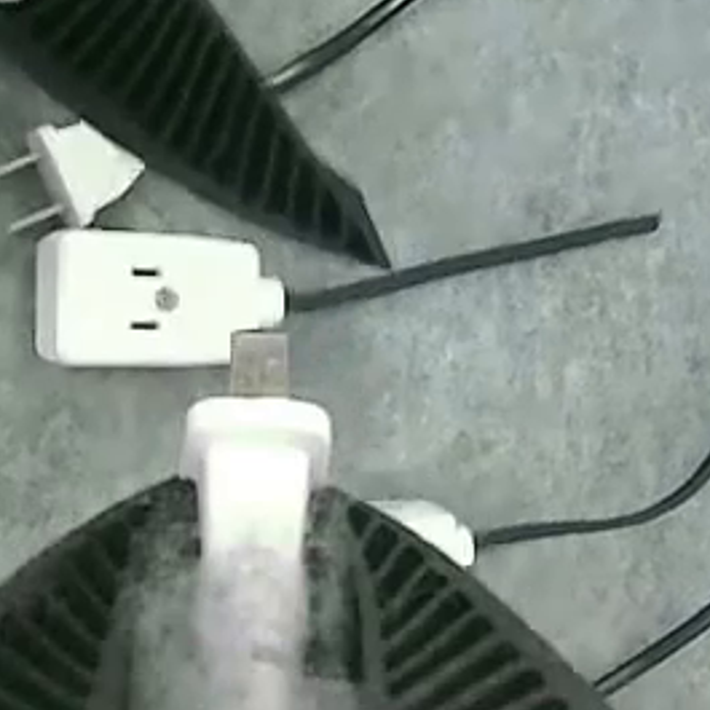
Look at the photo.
Determine the distance from the white oblong outlet socket at (143, 298) to the small white two-prong plug at (255, 464). (in inches) -> Close to 6.1 inches.
What's the grasp width for the white oblong outlet socket, in inches? -> Maybe 1.2 inches.
What's the biggest dimension of the white oblong outlet socket, in inches? -> It's about 2.3 inches long.
Which is the far one, the white oblong outlet socket or the small white two-prong plug? -> The white oblong outlet socket sits farther back.
